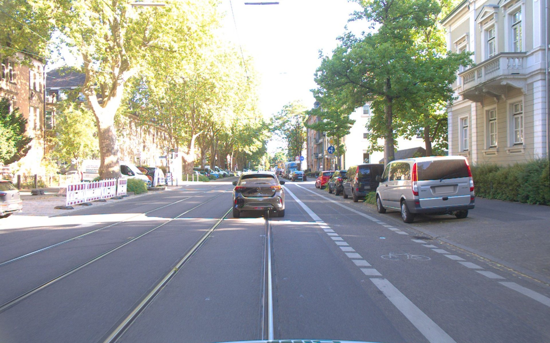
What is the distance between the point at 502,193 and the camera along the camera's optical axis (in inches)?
729

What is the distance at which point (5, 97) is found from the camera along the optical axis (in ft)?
130

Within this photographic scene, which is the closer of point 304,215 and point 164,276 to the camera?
point 164,276

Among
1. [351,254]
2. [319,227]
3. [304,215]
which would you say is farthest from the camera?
[304,215]

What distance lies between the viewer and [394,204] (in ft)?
50.9

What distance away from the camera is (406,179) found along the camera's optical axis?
13.6 meters

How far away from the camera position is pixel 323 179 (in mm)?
37384

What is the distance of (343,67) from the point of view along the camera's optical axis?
17.9m

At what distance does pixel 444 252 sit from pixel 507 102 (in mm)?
14410

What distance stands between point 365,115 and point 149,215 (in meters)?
46.0

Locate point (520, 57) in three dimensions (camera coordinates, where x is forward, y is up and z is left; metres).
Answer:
(19.19, 4.39, -10.00)

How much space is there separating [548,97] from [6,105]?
33667 millimetres

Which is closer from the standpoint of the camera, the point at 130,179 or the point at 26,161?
the point at 130,179

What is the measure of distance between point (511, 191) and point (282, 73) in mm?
10989

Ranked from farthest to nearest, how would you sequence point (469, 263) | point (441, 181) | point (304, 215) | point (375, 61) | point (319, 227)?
1. point (375, 61)
2. point (304, 215)
3. point (441, 181)
4. point (319, 227)
5. point (469, 263)

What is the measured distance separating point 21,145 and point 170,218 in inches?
938

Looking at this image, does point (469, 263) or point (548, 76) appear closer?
point (469, 263)

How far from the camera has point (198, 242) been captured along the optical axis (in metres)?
9.83

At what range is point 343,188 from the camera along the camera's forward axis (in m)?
26.5

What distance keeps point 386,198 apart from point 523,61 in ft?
28.7

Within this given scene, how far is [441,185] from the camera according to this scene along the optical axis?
1329 cm

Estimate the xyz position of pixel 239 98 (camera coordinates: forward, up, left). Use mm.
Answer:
(64472, 9359, 5532)

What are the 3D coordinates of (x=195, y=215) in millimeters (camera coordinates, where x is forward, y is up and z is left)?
(15616, -1519, 2849)
